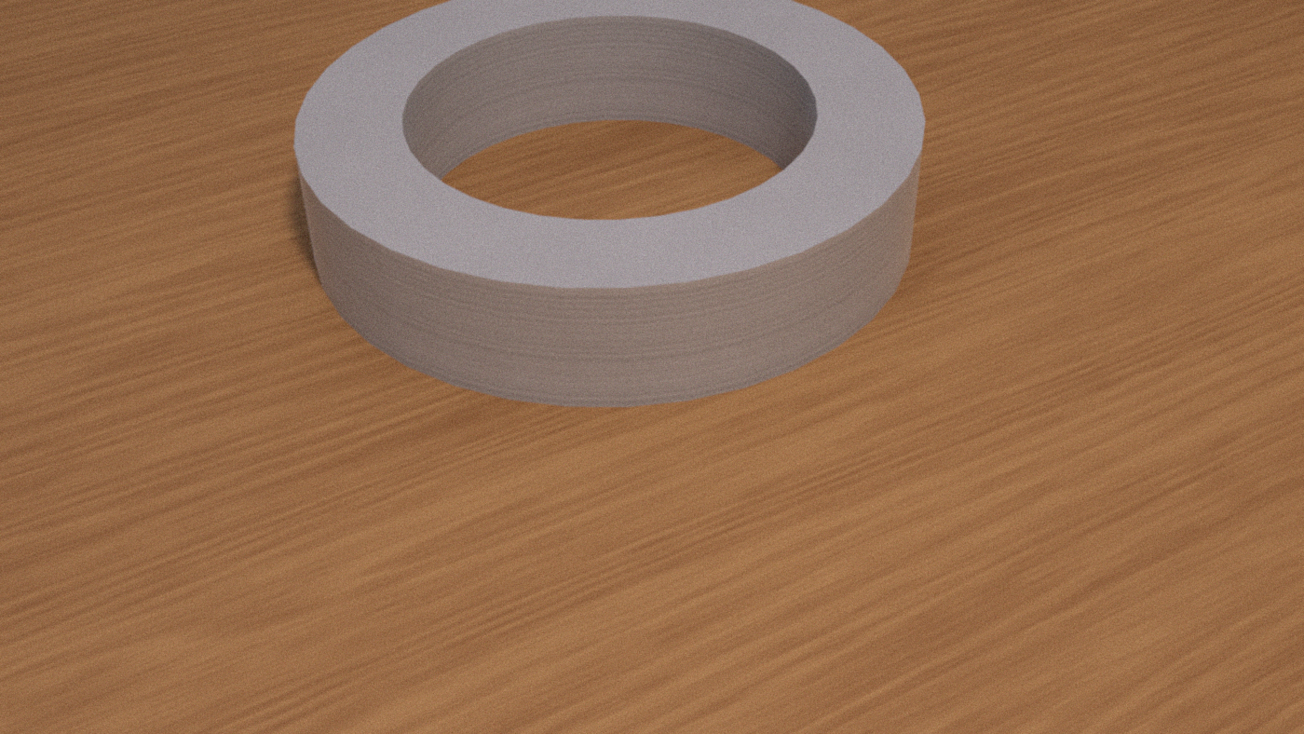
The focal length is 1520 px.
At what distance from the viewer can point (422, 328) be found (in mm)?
250

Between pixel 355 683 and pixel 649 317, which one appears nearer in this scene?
pixel 355 683

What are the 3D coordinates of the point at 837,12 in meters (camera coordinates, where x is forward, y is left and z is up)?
(0.363, -0.044, 0.085)

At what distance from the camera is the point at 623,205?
11.71 inches

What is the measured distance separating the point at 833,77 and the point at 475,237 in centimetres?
8.2

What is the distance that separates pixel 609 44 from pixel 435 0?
0.251ft

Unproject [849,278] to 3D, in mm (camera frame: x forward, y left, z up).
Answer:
(254, -33, 15)

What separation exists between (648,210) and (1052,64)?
10.8cm

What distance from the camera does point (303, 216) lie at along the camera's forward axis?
0.296 metres

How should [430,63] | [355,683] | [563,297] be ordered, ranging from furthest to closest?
[430,63] > [563,297] > [355,683]

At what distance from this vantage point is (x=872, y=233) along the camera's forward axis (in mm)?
253

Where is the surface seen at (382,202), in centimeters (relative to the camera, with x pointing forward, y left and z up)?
(25.4, 4.5, 2.8)

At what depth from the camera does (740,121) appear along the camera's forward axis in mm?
312

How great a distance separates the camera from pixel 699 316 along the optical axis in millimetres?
240

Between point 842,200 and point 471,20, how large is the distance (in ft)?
0.318

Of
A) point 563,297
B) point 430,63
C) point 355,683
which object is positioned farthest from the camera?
point 430,63

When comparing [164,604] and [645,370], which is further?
[645,370]

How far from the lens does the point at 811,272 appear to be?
0.806 feet

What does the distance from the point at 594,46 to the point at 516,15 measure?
0.056 feet

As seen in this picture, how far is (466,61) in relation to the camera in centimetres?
30.0

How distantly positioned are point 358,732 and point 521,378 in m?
0.070

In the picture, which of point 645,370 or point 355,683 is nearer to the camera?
point 355,683

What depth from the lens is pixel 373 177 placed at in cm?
26.1
